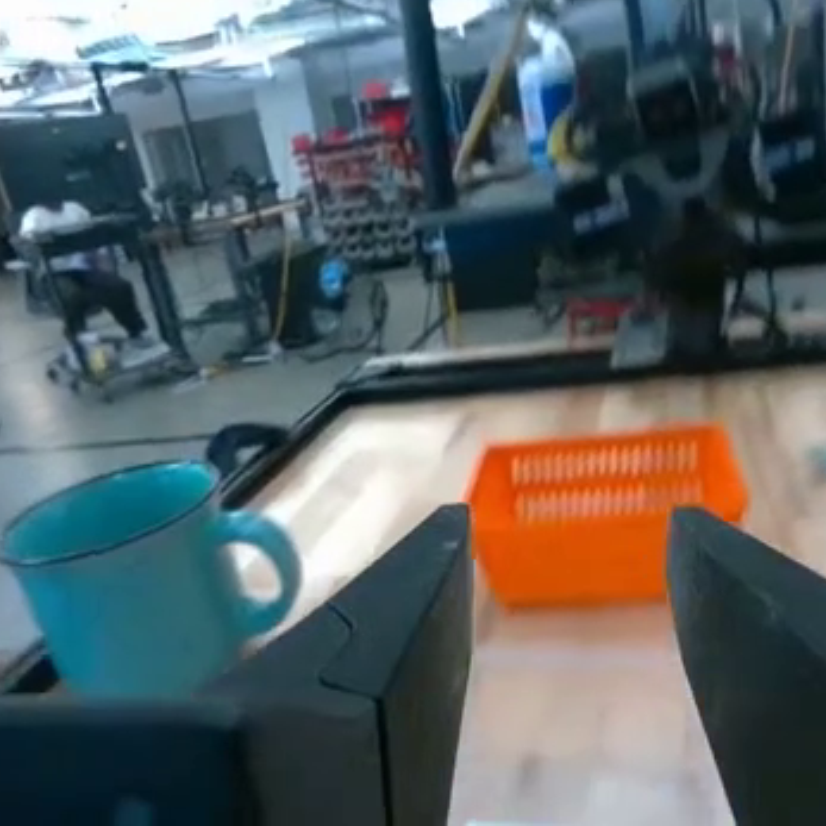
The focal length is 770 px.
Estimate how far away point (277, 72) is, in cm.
352.7
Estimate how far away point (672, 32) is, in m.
0.515
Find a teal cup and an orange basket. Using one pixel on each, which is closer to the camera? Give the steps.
Teal cup: at (148, 615), depth ≈ 37.7 cm
Orange basket: at (577, 496), depth ≈ 42.2 cm
Compare the depths: 37.7 < 42.2
Answer: teal cup
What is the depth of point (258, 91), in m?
3.549
